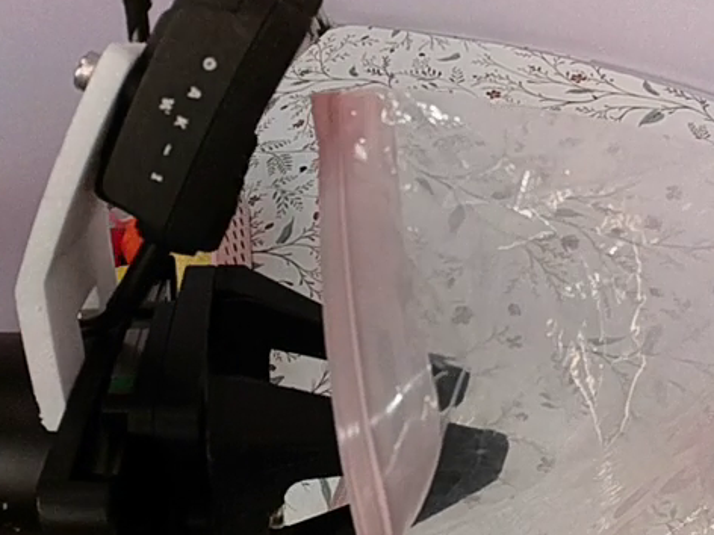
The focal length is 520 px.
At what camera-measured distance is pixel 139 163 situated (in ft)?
0.26

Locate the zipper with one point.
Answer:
[351, 321]

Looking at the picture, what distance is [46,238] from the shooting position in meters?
0.08

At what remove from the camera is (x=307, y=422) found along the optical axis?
3.84 inches

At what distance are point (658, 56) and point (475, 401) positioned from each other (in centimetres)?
40.6

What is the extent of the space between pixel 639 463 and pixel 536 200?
0.23 meters

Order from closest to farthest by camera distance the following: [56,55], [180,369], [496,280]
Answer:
[180,369] → [496,280] → [56,55]

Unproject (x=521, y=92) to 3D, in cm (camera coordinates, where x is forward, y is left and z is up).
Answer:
(49.5, -16.8, 18.2)

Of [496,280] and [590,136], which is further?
[590,136]

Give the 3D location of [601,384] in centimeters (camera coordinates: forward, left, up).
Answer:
(32.0, -16.7, -7.9)

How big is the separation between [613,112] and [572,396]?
0.29m

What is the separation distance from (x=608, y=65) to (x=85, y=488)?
1.922ft

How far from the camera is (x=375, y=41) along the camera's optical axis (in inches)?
24.88

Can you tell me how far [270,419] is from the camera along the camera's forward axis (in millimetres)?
94

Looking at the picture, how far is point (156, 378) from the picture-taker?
0.310ft

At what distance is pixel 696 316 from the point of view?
31.8 centimetres

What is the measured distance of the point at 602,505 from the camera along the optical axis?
277 mm

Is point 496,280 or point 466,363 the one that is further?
point 496,280
